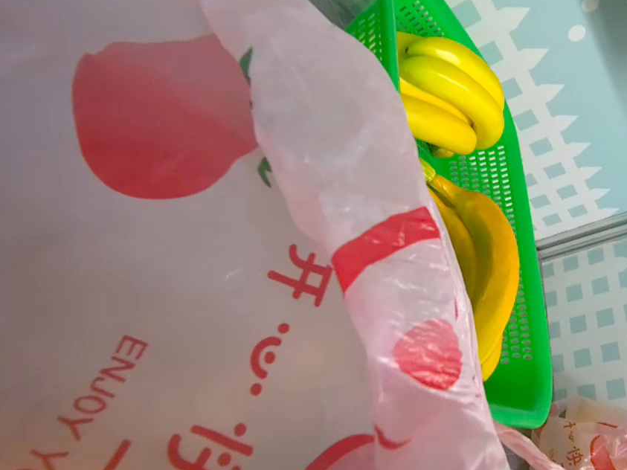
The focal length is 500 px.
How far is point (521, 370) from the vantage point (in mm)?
463

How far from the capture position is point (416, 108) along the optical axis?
1.501ft

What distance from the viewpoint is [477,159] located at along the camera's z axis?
58.4 cm

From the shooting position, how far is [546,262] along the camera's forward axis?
899 mm

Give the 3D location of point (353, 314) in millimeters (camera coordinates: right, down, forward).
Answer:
(11, 19, 128)

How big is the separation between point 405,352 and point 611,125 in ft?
2.288

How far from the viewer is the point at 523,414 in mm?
382

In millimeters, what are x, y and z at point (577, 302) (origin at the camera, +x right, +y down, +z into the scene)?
(478, 113, 819)

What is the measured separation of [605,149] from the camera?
690mm

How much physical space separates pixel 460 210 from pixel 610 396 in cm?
48.6

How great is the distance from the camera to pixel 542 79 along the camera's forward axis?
617mm

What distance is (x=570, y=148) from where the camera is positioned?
70.0cm

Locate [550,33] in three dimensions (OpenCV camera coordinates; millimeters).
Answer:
(283, -232, 565)

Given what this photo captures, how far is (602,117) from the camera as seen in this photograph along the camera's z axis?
645 mm

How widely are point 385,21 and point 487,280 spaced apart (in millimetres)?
210
